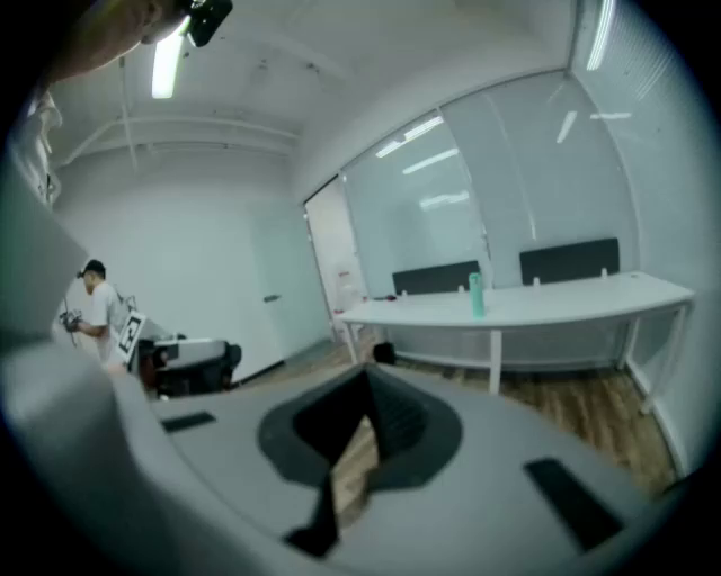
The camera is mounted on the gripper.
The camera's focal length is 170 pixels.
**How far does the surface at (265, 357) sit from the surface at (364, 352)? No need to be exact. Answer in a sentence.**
The Euclidean distance from the surface at (364, 352) to the surface at (265, 357) measures 135 centimeters.

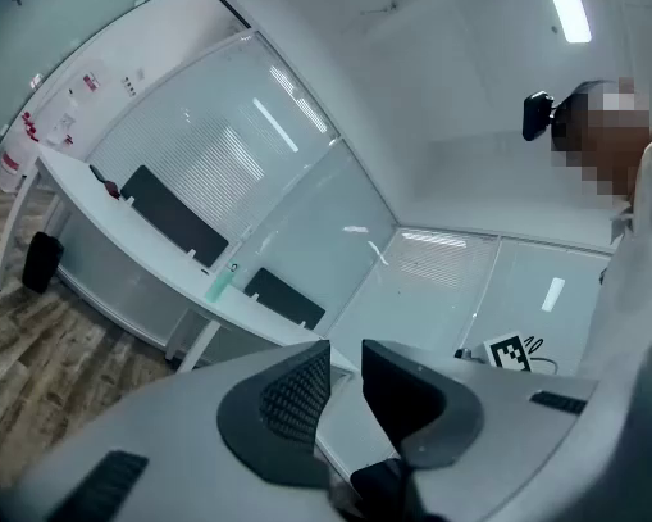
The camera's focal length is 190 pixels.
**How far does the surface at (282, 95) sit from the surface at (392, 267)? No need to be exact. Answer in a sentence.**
The Euclidean distance from the surface at (392, 267) to the surface at (282, 95) measures 196 centimeters.

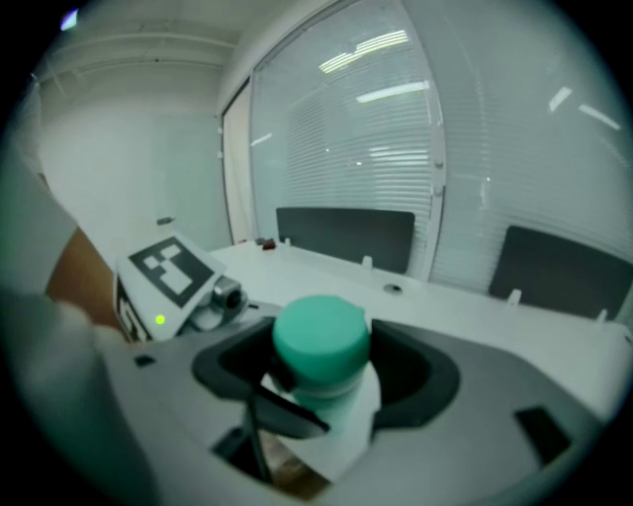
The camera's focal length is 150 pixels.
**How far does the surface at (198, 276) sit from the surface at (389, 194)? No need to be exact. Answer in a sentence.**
The Euclidean distance from the surface at (389, 194) to the surface at (198, 276) measures 61 centimeters.

